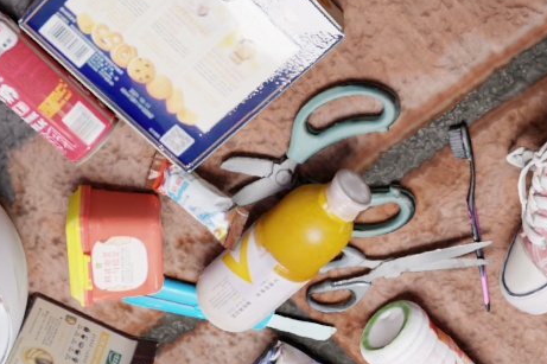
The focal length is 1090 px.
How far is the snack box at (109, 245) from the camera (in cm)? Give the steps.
Edge pixels: (87, 184), (87, 306)
Actual size parallel to the image plane ≈ 10.5 cm
Size in the image = 306 - 184 = 122 px
Distance = focal length × actual size / size in the image = 1090 × 10.5 / 122 = 93.8 cm
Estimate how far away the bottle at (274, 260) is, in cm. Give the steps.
Edge pixels: (207, 320), (361, 178)
Actual size parallel to the image plane ≈ 17.5 cm
Size in the image = √((361 - 207)² + (320 - 178)²) = 209 px
Distance = focal length × actual size / size in the image = 1090 × 17.5 / 209 = 91.3 cm
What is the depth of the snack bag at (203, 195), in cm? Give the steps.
Edge pixels: (151, 165), (239, 231)
Actual size parallel to the image plane ≈ 9.3 cm
Size in the image = √((239 - 151)² + (231 - 165)²) = 110 px
Distance = focal length × actual size / size in the image = 1090 × 9.3 / 110 = 92.2 cm
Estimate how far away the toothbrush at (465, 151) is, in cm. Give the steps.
Edge pixels: (453, 124), (490, 310)
Actual size parallel to the image plane ≈ 16.3 cm
Size in the image = √((490 - 453)² + (310 - 124)²) = 190 px
Distance = focal length × actual size / size in the image = 1090 × 16.3 / 190 = 93.5 cm
